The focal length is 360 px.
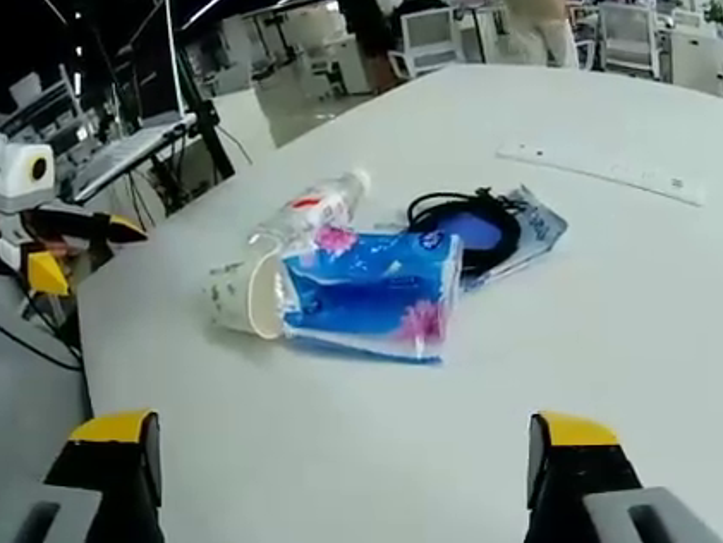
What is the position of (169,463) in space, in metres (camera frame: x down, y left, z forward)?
(0.150, 0.144, 0.220)

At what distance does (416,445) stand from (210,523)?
0.474ft

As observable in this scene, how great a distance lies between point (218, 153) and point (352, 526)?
2.614ft

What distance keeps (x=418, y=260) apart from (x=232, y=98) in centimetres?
201.3

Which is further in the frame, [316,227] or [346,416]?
[316,227]

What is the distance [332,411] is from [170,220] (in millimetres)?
518

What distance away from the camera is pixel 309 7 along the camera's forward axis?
13.775 ft

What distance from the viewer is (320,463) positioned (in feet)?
0.673

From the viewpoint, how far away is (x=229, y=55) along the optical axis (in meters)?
4.323

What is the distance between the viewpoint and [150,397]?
275 mm

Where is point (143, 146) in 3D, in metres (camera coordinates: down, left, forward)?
(-0.209, 0.368, 0.506)

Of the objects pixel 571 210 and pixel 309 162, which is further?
pixel 309 162

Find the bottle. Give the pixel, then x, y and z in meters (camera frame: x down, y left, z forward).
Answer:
(309, 212), at (-0.059, 0.051, 0.355)

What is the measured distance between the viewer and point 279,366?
0.276 metres

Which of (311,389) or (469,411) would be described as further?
(311,389)

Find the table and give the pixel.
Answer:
(713,370)

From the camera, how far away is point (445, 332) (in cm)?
25.1

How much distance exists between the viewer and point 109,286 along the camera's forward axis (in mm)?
466

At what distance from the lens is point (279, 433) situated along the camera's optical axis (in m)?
0.228
